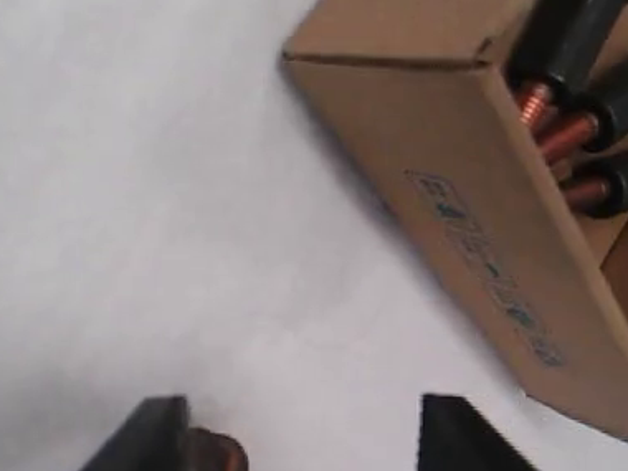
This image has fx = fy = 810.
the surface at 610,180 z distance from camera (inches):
9.4
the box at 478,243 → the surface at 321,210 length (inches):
1.4
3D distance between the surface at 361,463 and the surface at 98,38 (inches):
5.1
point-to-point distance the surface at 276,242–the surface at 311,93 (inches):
1.3
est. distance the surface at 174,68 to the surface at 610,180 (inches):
5.5
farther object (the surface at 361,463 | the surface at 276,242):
surface at 361,463
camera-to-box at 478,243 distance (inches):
7.3
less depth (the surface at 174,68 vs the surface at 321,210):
surface at 174,68
